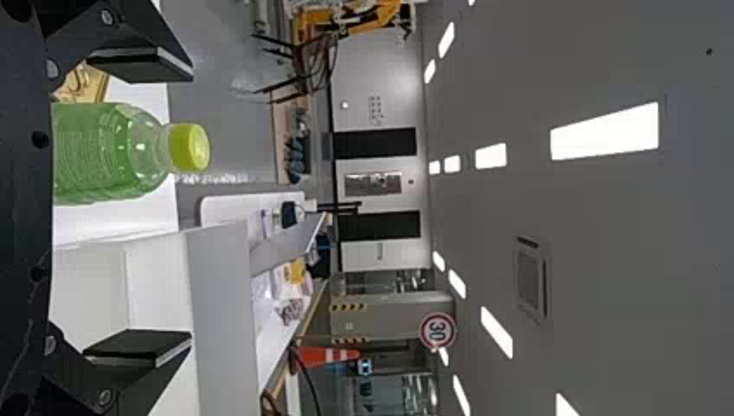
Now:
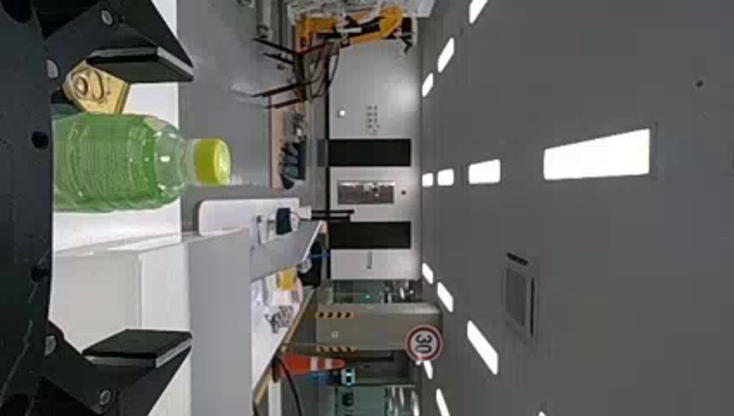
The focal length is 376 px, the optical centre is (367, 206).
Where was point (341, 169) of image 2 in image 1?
[347, 161]
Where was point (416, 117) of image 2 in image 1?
[420, 105]
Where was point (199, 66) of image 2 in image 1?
[199, 66]
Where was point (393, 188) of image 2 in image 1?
[400, 177]
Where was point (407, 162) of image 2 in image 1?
[413, 150]
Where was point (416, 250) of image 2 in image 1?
[426, 239]
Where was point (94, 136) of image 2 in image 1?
[65, 125]
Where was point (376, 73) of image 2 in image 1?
[377, 63]
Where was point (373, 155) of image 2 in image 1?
[378, 145]
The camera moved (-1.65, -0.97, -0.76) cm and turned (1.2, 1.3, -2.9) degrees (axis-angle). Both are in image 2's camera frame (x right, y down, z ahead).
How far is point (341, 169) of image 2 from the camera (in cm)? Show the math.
Match in image 1: (347, 161)
Lens distortion: small
With the camera's turn undone = (347, 161) rotated by (-1.2, -1.3, 2.9) degrees = (341, 168)
Parallax in y = 168 - 169 = -1 px, too small to triangulate
Depth by eye ~ 762.1 cm
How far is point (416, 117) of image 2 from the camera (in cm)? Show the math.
Match in image 1: (420, 105)
Lens distortion: small
With the camera's turn undone = (420, 105) rotated by (-1.2, -1.3, 2.9) degrees = (416, 116)
Parallax in y = 116 - 117 = -1 px, too small to triangulate
Depth by eye ~ 813.4 cm
